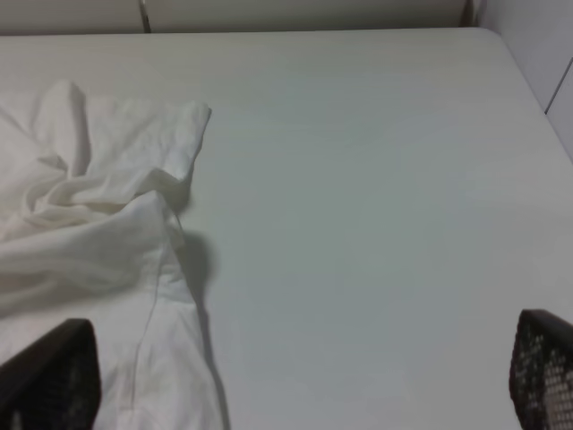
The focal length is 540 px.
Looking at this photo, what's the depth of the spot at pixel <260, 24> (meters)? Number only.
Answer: 0.69
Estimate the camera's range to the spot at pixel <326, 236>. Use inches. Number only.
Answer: 18
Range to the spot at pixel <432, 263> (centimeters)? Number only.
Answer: 44
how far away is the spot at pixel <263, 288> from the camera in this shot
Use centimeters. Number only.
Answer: 42
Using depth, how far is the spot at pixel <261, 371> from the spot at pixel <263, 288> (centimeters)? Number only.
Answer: 7
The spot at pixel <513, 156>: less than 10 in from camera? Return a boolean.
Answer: false
